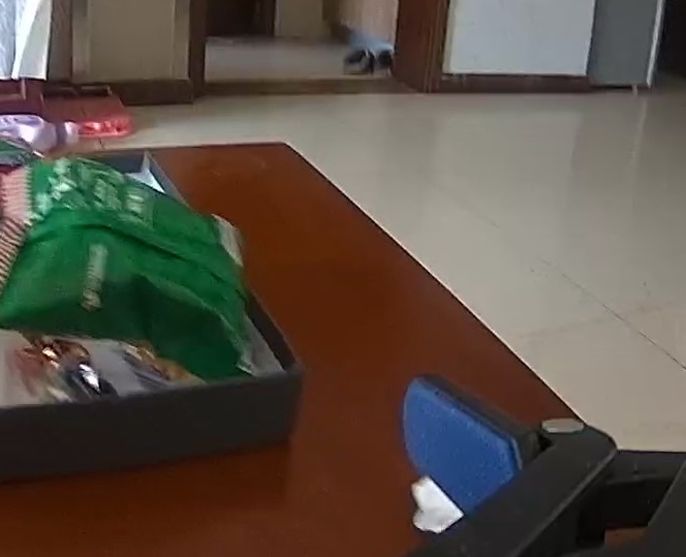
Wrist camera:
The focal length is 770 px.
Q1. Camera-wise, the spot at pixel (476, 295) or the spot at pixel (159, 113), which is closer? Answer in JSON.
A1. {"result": "spot at pixel (476, 295)"}

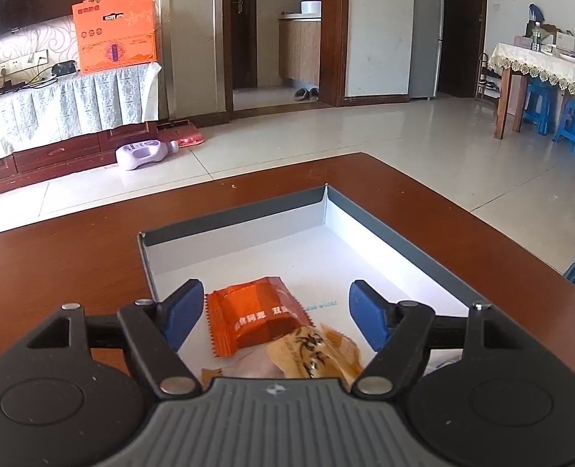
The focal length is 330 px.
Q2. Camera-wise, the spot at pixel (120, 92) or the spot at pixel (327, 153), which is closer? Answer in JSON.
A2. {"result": "spot at pixel (120, 92)"}

